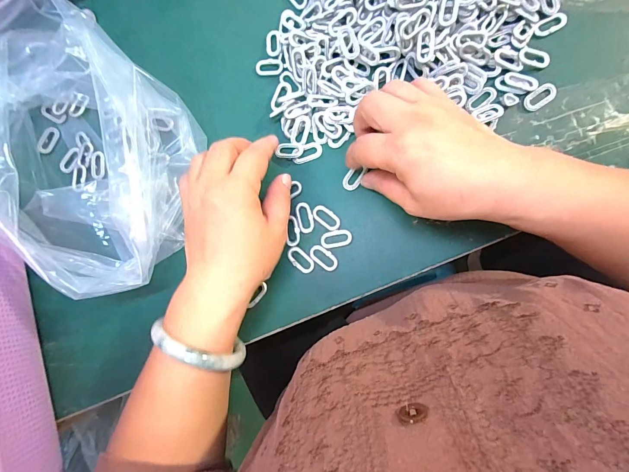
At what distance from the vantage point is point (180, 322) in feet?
0.72

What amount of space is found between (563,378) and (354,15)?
0.29 m

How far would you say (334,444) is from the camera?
14.8 cm

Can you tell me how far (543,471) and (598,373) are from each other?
0.04 meters

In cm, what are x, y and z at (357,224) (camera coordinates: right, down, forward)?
(3.7, -1.0, 28.2)

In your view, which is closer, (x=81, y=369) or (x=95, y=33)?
(x=95, y=33)

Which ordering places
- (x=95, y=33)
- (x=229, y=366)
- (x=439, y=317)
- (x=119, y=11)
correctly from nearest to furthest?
(x=439, y=317), (x=229, y=366), (x=95, y=33), (x=119, y=11)

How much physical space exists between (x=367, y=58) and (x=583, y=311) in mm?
240

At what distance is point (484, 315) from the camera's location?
18.3 cm

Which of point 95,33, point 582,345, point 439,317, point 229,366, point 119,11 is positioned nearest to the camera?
point 582,345

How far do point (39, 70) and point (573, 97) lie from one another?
0.48m

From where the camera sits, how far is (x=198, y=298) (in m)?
0.22

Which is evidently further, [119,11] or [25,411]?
[119,11]

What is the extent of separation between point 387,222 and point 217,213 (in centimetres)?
14.0

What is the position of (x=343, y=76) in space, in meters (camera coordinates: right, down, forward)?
(0.025, -0.137, 0.285)

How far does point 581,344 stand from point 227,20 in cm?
37.1

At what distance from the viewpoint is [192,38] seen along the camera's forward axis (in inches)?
12.74

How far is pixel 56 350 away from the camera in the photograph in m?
0.31

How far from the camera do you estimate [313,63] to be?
0.941 ft

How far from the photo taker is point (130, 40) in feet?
1.06

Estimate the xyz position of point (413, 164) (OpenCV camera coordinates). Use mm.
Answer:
(61, -44, 205)

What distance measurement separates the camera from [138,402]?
0.734 ft
